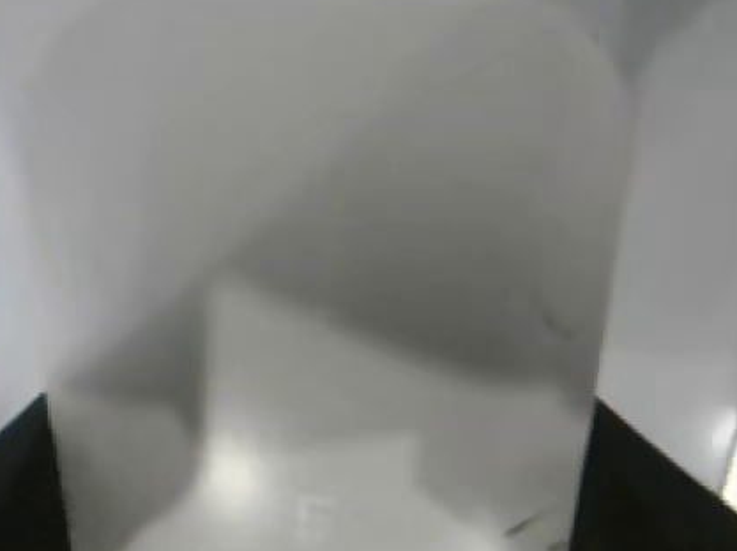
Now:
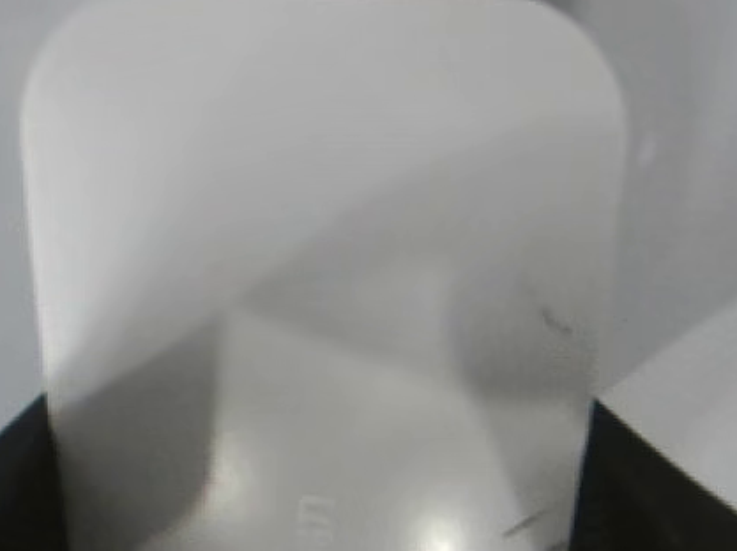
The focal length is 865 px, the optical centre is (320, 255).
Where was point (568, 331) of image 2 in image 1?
moved
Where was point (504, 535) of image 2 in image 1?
moved
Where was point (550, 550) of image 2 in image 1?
moved
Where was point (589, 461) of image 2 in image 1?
on the gripper
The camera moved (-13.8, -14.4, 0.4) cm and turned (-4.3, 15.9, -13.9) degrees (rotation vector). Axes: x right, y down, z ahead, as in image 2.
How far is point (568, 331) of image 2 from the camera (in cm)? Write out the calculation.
In image 1: it moved, so can't triangulate
Depth by eye ≈ 9.1 cm
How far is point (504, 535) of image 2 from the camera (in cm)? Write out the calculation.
In image 1: it moved, so can't triangulate
Depth by eye ≈ 10.1 cm
